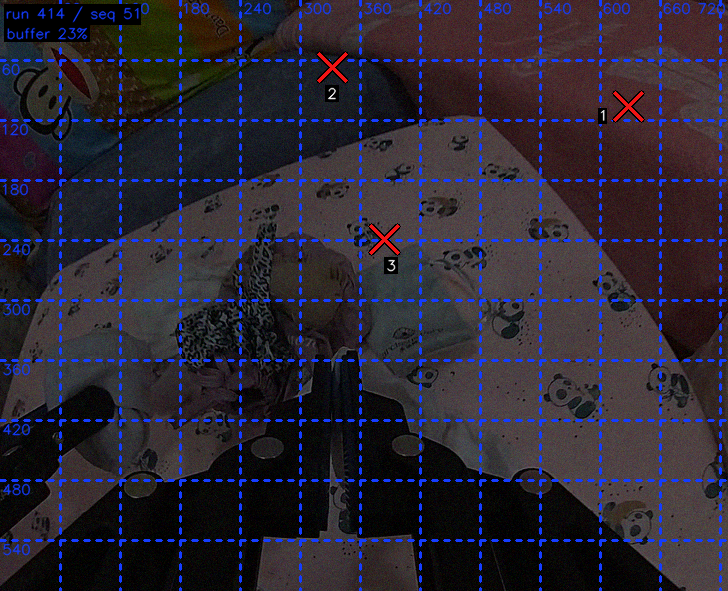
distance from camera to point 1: 12.0 inches
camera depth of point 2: 26.0 inches
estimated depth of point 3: 13.4 inches
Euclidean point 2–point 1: 21.0 inches
